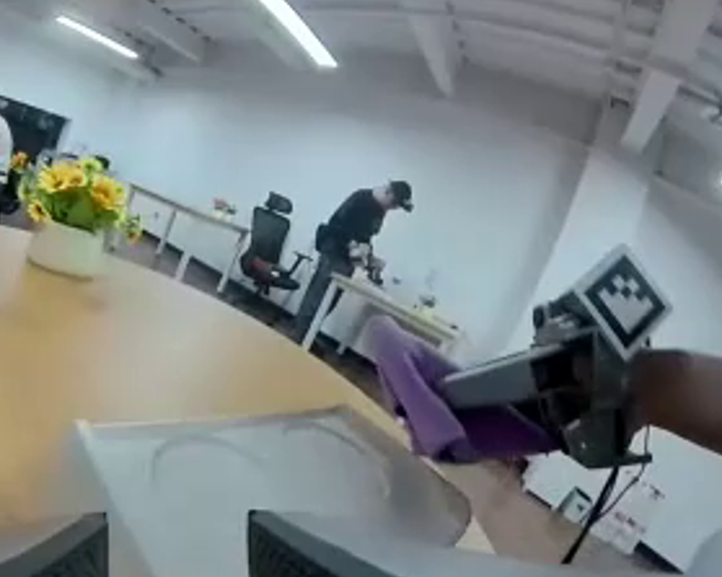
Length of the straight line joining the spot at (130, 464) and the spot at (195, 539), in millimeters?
The distance is about 47 mm.
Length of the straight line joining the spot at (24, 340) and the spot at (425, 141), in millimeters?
The distance is about 3818 mm.
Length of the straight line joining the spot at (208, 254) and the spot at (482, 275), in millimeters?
The distance is about 2859 mm.
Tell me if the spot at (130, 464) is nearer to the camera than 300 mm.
Yes
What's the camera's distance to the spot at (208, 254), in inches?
169.1 in.
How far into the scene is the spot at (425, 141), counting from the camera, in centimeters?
It's 371.1 cm away.
